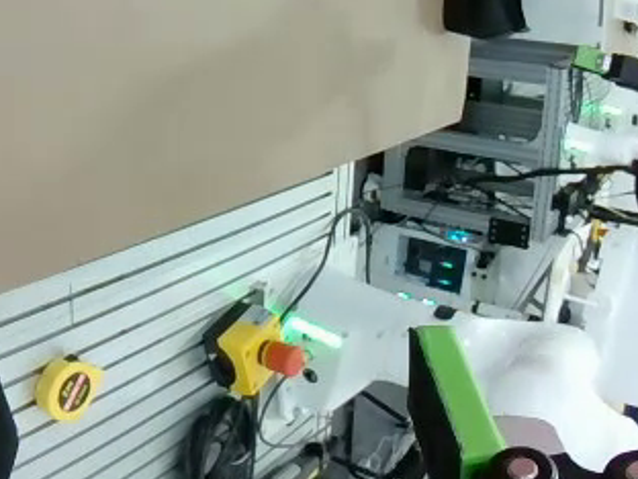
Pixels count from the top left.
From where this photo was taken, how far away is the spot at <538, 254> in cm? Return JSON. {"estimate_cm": 278.3}
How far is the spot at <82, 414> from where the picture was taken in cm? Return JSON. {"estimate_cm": 69.9}
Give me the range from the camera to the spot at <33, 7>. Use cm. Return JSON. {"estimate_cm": 37.3}
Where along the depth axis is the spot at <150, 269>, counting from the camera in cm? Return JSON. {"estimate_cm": 73.5}
